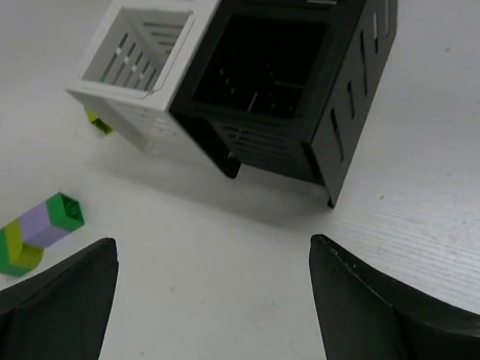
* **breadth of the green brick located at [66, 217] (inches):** 1.3
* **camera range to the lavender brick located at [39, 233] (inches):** 16.8
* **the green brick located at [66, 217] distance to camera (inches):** 16.7
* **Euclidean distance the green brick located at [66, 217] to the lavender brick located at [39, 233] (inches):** 1.3
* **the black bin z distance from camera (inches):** 14.6
